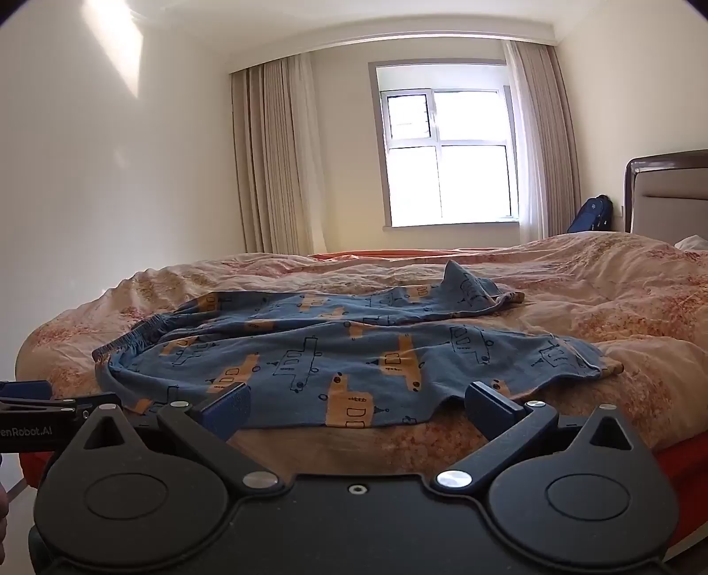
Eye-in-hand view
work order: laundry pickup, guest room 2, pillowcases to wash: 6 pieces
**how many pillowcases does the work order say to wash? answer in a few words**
6 pieces

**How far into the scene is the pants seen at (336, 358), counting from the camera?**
approx. 0.36 m

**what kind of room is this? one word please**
bedroom

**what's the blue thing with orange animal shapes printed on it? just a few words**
a pair of pants

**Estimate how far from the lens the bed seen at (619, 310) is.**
approx. 0.36 m

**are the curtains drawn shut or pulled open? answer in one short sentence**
the curtains are pulled open to the sides.

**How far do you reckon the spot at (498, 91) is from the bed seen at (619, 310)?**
approx. 3.80 m

